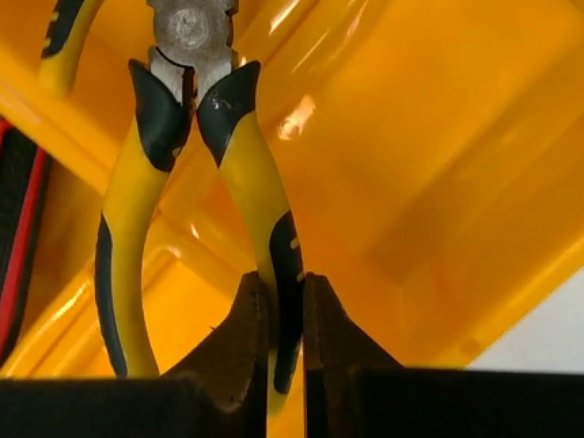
1. how far away is the spot at pixel (82, 156) from the camera in this shot
Tell me briefly.
The depth of the spot at pixel (82, 156) is 18.3cm.
2. how far away is the spot at pixel (571, 87) from the camera in this shot
Tell me briefly.
The depth of the spot at pixel (571, 87) is 22.1cm.
3. how far away is the spot at pixel (497, 138) from the camera in this shot
Tell me briefly.
The depth of the spot at pixel (497, 138) is 23.2cm.
4. how far away is the spot at pixel (558, 140) from the camera in this shot
Tell me briefly.
The depth of the spot at pixel (558, 140) is 22.3cm.
5. how far away is the spot at pixel (545, 365) from the camera in this shot
Tell me briefly.
The depth of the spot at pixel (545, 365) is 26.4cm.
6. how far away is the spot at pixel (261, 174) from the camera in this shot
Tell me briefly.
The depth of the spot at pixel (261, 174) is 11.8cm.
